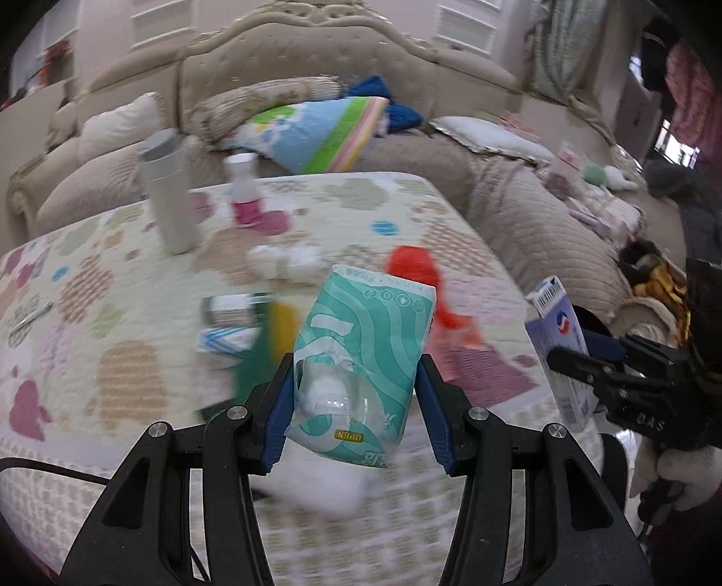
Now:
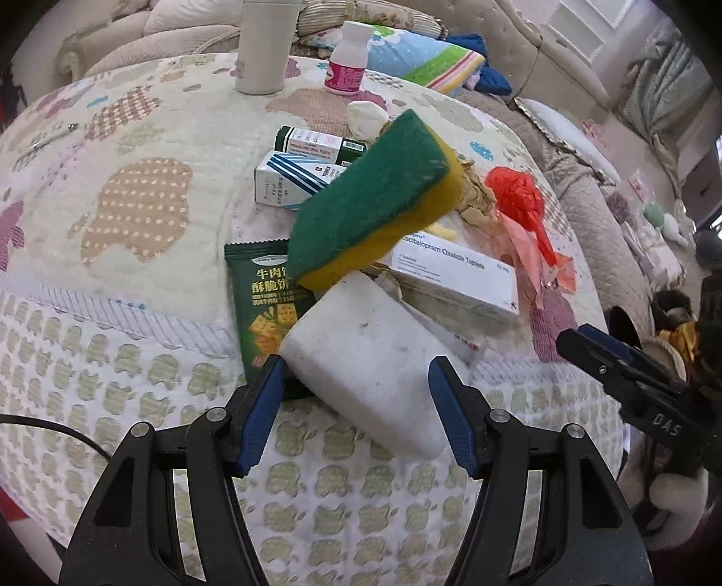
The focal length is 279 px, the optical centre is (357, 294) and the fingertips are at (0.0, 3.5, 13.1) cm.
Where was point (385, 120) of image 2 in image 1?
[278, 258]
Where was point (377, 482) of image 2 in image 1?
[336, 536]
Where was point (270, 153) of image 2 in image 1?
[202, 331]
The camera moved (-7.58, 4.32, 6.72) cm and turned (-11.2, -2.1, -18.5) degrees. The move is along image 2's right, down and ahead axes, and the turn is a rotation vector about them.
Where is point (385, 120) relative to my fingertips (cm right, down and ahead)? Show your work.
Match in image 1: (278, 258)
Lens distortion: too large to triangulate
Depth ≈ 22.7 cm
Right of the camera ≈ 2.7 cm
Down from the camera ≈ -16.6 cm
Offset = (right, down, depth) - fingertips = (2.7, -16.6, 22.7) - (0.0, 3.5, 13.1) = (2.7, -20.1, 9.6) cm
Would the fingertips close on that exact spot? no
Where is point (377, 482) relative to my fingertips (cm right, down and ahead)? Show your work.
Match in image 1: (336, 536)
Lens distortion: too large to triangulate
Depth ≈ 12.3 cm
Right of the camera ≈ 1.0 cm
Down from the camera ≈ 10.0 cm
Offset = (right, down, depth) - fingertips = (1.0, 10.0, 12.3) - (0.0, 3.5, 13.1) = (1.0, 6.5, -0.8) cm
Would the fingertips close on that exact spot? no
